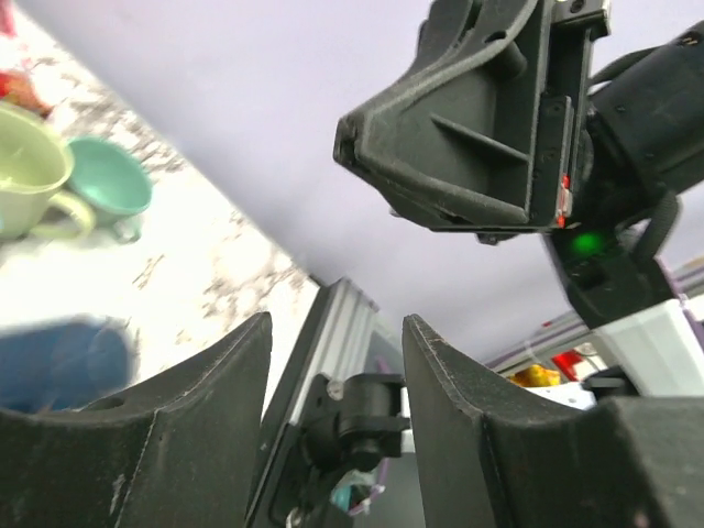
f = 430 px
<question>Estimate the straight-line distance from the gripper tips to the mug seen at (35, 156). (Unit: cm) Leave out the unit.</question>
<answer>38.8</answer>
<question>How far in front of the end effector tip, along its axis, is the handle seen at (69, 204), in cm? Leave out the unit.</question>
<answer>20.0</answer>
<question>How far do I shift left or right to line up with the handle seen at (69, 204), in cm? Leave out the unit. Positive means right.</question>
<answer>-24.1</answer>
